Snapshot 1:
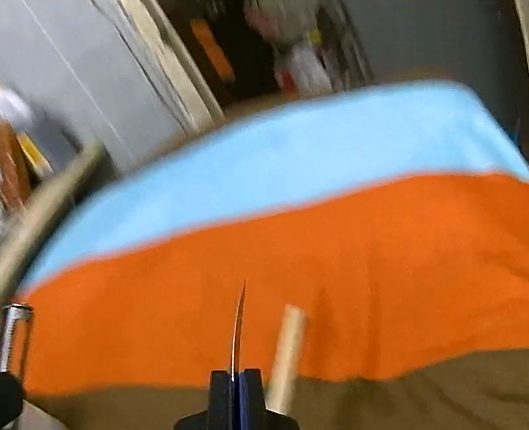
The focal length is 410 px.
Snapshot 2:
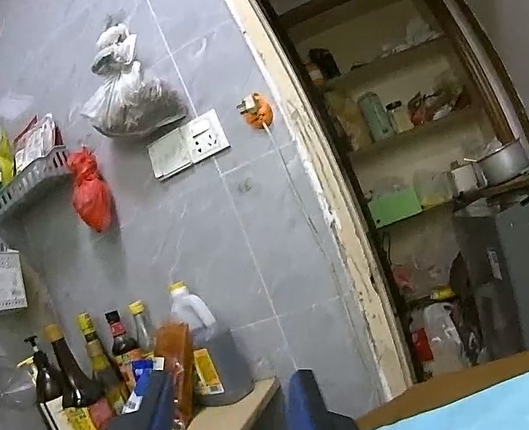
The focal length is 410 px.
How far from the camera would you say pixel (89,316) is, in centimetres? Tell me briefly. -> It's roughly 86.8 centimetres from the lens.
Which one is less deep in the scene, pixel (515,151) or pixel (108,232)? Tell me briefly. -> Pretty sure it's pixel (108,232).
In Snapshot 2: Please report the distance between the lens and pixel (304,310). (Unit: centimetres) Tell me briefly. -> Pixel (304,310) sits about 76.1 centimetres away.
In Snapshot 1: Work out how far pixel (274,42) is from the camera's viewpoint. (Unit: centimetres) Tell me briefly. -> Pixel (274,42) sits about 176.0 centimetres away.
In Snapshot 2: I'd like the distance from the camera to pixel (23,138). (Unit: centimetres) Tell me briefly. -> 87.5 centimetres.
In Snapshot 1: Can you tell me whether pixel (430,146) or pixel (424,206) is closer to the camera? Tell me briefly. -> It's pixel (424,206).
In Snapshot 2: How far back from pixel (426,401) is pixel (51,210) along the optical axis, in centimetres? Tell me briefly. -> 51.5 centimetres farther.
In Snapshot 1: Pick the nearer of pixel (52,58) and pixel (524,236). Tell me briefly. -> Pixel (524,236), it seems.
